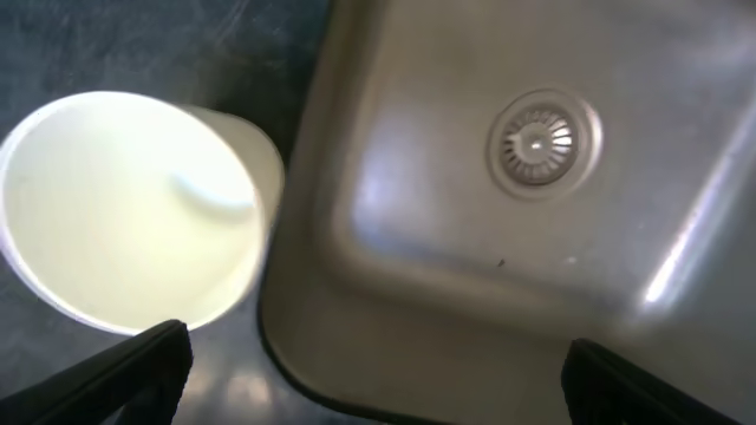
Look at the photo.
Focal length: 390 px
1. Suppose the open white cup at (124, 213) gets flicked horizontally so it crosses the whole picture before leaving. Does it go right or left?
Right
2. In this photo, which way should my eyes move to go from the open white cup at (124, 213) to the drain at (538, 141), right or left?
Right
